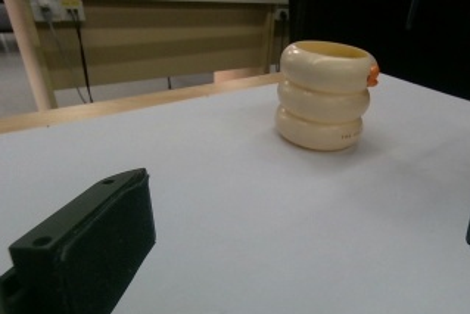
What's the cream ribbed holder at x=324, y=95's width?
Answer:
about 9.8 cm
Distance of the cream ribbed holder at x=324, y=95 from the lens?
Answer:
about 31.7 cm
